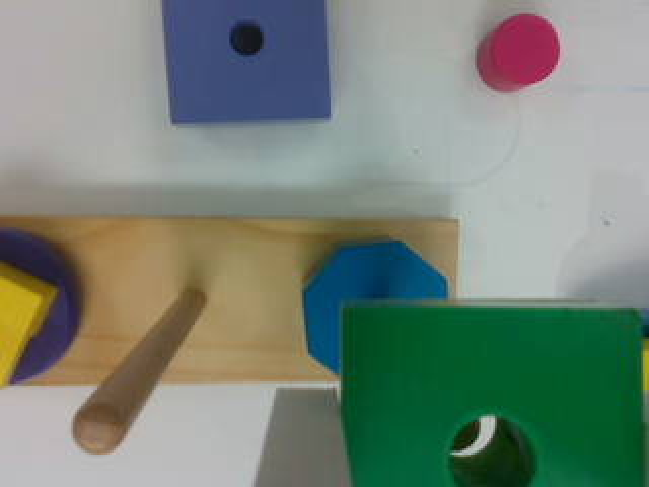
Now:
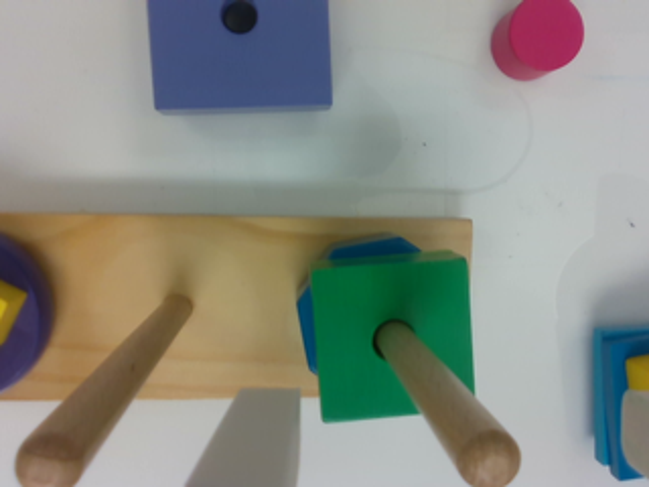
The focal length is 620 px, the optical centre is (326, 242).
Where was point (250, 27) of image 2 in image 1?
[257, 48]
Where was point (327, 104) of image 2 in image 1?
[326, 117]
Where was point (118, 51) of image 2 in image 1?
[137, 69]
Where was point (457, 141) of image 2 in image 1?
[445, 147]
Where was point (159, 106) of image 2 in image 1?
[175, 121]
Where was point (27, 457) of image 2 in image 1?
[82, 422]
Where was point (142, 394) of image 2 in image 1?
[164, 378]
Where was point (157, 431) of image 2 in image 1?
[174, 413]
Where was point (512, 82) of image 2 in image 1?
[495, 93]
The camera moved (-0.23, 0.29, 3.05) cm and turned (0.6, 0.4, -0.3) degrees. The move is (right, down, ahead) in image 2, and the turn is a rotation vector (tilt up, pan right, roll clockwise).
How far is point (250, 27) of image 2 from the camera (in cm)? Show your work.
Match in image 1: (257, 48)
Lens distortion: small
Without the rotation = (257, 48) rotated by (-0.6, -0.4, 0.3) degrees = (254, 55)
Parallax in y = 55 − 27 = 28 px
Pixels from centre = 55 − 242 = -187 px
Depth = (focal length × move down − pixels from centre × move ahead) / parallax = (620 × 0.29 − (-187) × 3.05) / 28 = (179.8 − (-570.35)) / 28 = 750.15 / 28 = 26.8 cm
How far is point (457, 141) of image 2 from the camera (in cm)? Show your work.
Match in image 1: (445, 147)
Lens distortion: small
Without the rotation = (445, 147) rotated by (-0.6, -0.4, 0.3) degrees = (441, 154)
Parallax in x = 441 − 457 = -16 px
Pixels from centre = 441 − 326 = 115 px
Depth = (focal length × move right − pixels from centre × move ahead) / parallax = (620 × (-0.23) − 115 × 3.05) / (-16) = (-142.6 − 350.75) / (-16) = -493.35 / (-16) = 30.8 cm
